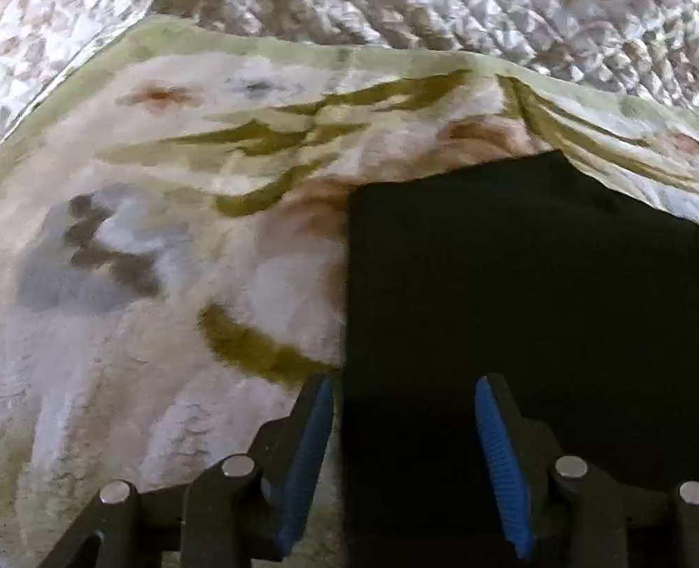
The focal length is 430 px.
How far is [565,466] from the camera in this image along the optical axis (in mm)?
71

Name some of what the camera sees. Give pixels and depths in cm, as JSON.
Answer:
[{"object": "pants", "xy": [582, 351], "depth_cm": 14.6}]

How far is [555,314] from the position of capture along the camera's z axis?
15.7cm

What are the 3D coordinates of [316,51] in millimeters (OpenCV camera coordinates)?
(-38, -232, 385)

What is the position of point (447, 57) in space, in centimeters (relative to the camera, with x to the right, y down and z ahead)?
(9.3, -22.6, 37.6)

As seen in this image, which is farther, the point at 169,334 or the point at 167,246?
the point at 167,246

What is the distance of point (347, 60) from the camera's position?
1.217 feet

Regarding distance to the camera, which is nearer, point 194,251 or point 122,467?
point 122,467

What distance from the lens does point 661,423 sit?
125 mm

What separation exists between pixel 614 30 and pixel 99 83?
536 millimetres

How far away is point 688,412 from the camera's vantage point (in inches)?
4.94

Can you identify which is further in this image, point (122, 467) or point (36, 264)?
point (36, 264)

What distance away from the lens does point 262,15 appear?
406 mm

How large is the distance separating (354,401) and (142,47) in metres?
0.383

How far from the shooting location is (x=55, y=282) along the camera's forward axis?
16.0 centimetres

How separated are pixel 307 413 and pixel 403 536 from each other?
1.82 inches

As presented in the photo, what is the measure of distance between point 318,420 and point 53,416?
10.4 centimetres

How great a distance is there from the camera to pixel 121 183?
0.210 metres
